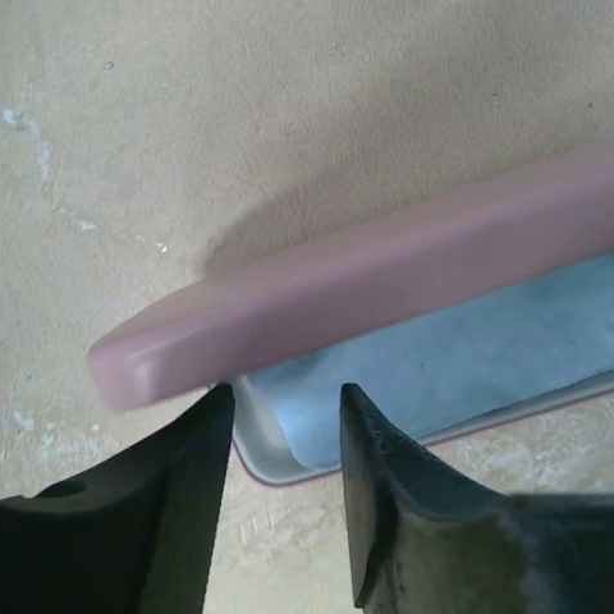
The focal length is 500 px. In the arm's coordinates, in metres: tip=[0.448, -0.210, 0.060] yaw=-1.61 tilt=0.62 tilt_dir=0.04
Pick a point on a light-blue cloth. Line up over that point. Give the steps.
Light-blue cloth: at (438, 370)
Spot straight below the gripper: (295, 360)
Gap right in the picture ≈ 0.052 m
Gap up in the picture ≈ -0.002 m
Picture right, in the arm's axes = (cos(yaw), sin(yaw)) = (cos(-1.61), sin(-1.61)) = (-0.039, -0.999)
Picture up, in the arm's axes = (-sin(yaw), cos(yaw)) = (0.999, -0.039)
Move = gap right × picture right + gap up × picture up = 0.052 × (-0.039, -0.999) + (-0.002) × (0.999, -0.039) = (-0.004, -0.052) m
New position = tip + move = (0.448, -0.210) + (-0.004, -0.052) = (0.444, -0.262) m
Length of the move = √((-0.004)² + (-0.052)²) = 0.052 m
Already lined up (within 0.02 m)? 0.052 ≥ 0.02, so no
